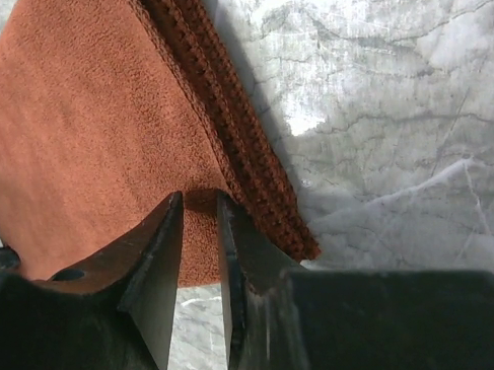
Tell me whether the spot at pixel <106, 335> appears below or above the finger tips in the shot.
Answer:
below
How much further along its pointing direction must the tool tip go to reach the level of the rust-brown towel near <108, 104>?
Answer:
4.4 cm
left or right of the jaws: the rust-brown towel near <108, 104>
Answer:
left
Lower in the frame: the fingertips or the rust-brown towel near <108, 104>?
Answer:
the fingertips
